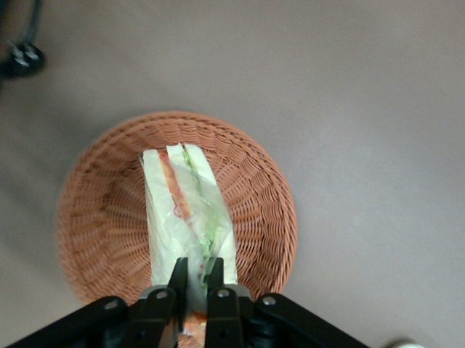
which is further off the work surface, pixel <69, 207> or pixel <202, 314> pixel <202, 314>
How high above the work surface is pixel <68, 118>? ~0.000 m
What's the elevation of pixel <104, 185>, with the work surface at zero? ~0.025 m
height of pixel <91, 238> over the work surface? ~0.029 m
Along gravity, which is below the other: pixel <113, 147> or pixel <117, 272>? pixel <117, 272>
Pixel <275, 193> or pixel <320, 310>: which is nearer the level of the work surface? pixel <320, 310>
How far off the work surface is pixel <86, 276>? ~0.046 m
